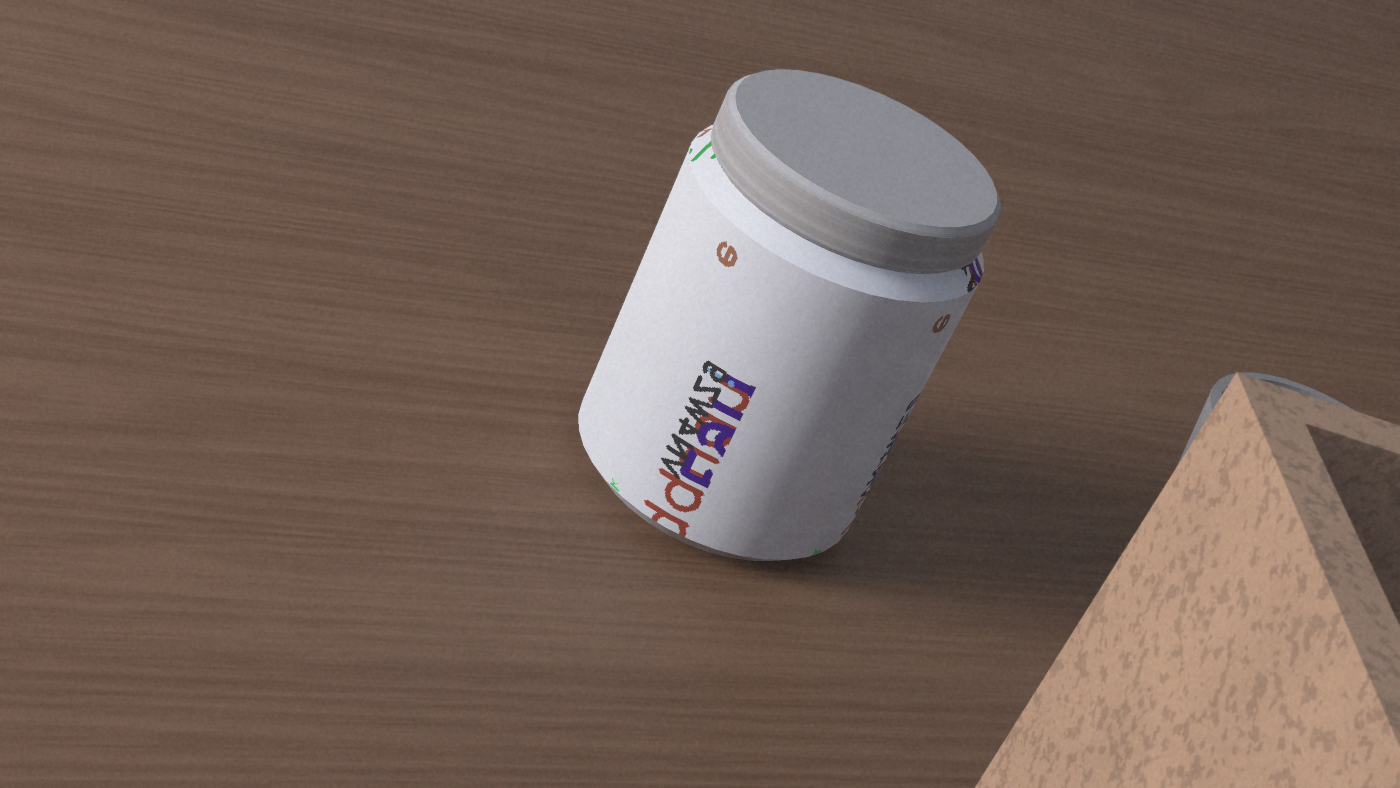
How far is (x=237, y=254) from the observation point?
1.998 feet

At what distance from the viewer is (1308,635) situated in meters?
0.233

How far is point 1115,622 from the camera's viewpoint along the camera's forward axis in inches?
11.05

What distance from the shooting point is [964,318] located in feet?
2.468

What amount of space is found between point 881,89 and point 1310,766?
0.700 metres

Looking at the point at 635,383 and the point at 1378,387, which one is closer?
the point at 635,383

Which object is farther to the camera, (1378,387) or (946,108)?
(946,108)

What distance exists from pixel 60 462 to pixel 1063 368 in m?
0.381

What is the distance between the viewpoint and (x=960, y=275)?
54.3 cm

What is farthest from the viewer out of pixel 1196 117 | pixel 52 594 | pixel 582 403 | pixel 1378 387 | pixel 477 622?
pixel 1196 117

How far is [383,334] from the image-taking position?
0.603 metres

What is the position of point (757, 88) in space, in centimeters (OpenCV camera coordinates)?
(1.6, -8.3, 55.1)

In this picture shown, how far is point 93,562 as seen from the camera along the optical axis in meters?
0.482

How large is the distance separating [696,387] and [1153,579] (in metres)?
0.281

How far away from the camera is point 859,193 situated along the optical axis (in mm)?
521

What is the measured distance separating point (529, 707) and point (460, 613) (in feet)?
0.111

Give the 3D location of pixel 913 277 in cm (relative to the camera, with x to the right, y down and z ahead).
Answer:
(5.5, -3.0, 53.0)
